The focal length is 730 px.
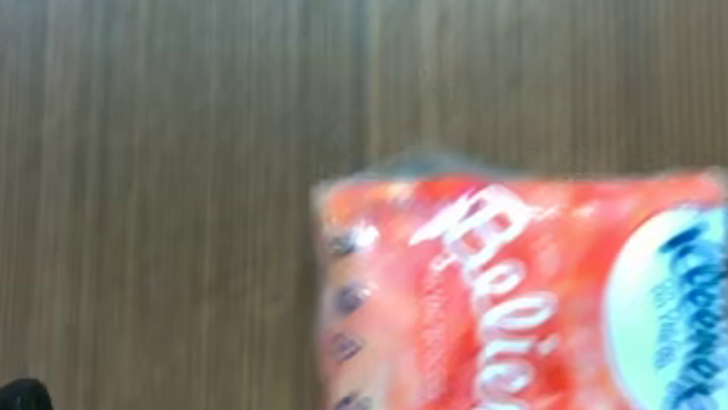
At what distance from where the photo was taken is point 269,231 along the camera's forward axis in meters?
0.15

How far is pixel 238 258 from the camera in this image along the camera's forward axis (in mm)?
146

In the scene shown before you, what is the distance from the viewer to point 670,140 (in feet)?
0.48

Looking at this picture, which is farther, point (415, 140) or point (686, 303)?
point (415, 140)

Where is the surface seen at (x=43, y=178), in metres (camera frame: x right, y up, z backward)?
(-0.063, 0.006, -0.147)

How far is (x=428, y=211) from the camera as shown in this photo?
11.4 centimetres

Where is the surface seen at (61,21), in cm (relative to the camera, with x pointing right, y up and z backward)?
(-6.1, 3.7, -14.8)

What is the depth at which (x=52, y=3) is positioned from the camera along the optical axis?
14.8 cm

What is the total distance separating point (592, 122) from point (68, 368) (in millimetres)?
115

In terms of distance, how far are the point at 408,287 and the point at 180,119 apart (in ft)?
0.21

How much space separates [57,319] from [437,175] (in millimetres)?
80

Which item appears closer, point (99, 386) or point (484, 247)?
point (484, 247)

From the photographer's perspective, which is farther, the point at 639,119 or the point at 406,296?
the point at 639,119

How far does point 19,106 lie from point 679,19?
0.450 feet

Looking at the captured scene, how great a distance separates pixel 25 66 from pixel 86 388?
0.07 meters

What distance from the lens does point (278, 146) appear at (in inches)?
5.80

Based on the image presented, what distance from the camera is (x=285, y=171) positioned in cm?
14.7

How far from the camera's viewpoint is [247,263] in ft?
0.48

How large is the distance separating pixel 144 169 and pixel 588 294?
8.9 centimetres

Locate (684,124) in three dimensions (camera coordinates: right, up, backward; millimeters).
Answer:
(67, 17, -147)

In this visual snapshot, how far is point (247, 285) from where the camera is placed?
0.15 meters
